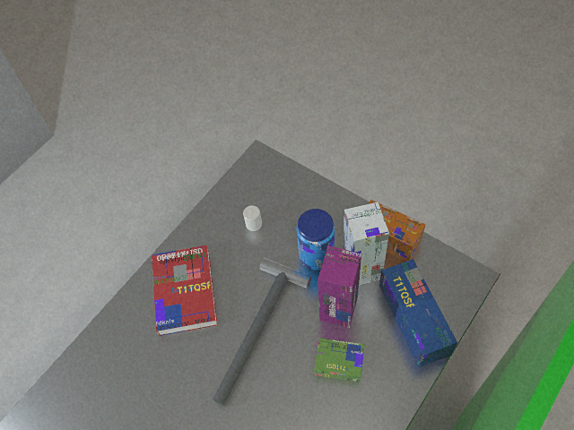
Depth estimate for the hammer near (x=259, y=322), please. -> 1.26 m
Between the box near (x=339, y=359) and the book near (x=183, y=290), what's the distance? -> 0.35 m
Between the hammer near (x=259, y=322) and the surface at (x=435, y=345), how far is it? -> 0.35 m
Which would the camera see as farther away: the box near (x=339, y=359) or the surface at (x=474, y=325)? -> The surface at (x=474, y=325)
depth from camera for the book near (x=183, y=290) -> 1.30 m
If I drew a straight line from the surface at (x=251, y=331) to the surface at (x=474, y=325), how long would it be? -> 1.23 m
the surface at (x=251, y=331) further than 2.9 m from cam -> Nope
